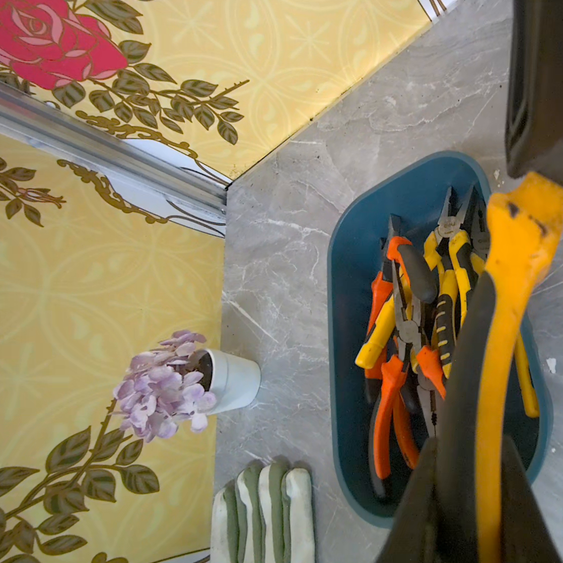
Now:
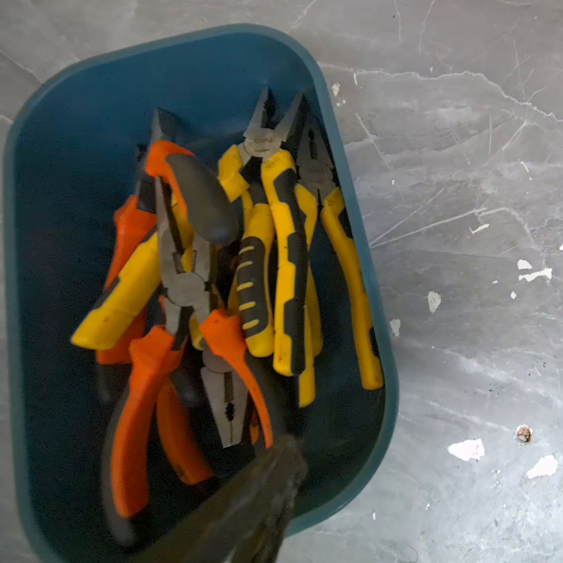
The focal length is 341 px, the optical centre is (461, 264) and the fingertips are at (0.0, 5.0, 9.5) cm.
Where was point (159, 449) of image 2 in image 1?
[395, 439]
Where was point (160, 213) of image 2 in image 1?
[394, 282]
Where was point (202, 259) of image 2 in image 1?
[416, 311]
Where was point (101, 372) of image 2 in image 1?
[367, 384]
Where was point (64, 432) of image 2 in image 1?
[352, 419]
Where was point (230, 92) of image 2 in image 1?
[429, 195]
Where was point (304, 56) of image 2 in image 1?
[470, 162]
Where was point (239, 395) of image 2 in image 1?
[439, 407]
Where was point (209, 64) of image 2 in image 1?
[417, 181]
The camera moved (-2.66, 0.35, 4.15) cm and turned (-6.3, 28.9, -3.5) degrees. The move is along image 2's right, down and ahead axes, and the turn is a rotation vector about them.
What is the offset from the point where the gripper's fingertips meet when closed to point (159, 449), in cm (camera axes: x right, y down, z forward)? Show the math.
Match in image 1: (395, 439)
Lens distortion: small, but non-square pixels can throw off triangulation
Depth by eye ~ 18.0 cm
Right of the camera ~ -16.0 cm
Down from the camera ~ 9.2 cm
From the fingertips = (right, down, depth) - fingertips = (-16.0, 9.2, 18.0) - (0.0, 5.0, 9.5) = (-16.0, 4.2, 8.5) cm
Would the fingertips close on that exact spot? no
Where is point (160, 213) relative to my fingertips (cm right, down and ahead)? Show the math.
Match in image 1: (394, 282)
Lens distortion: small, but non-square pixels can throw off triangulation
Depth by eye ~ 17.3 cm
Right of the camera ~ -15.4 cm
Down from the camera ~ -2.4 cm
From the fingertips = (right, down, depth) - fingertips = (-15.4, -2.4, 17.3) - (0.0, 5.0, 9.5) = (-15.4, -7.4, 7.8) cm
Would the fingertips close on that exact spot? no
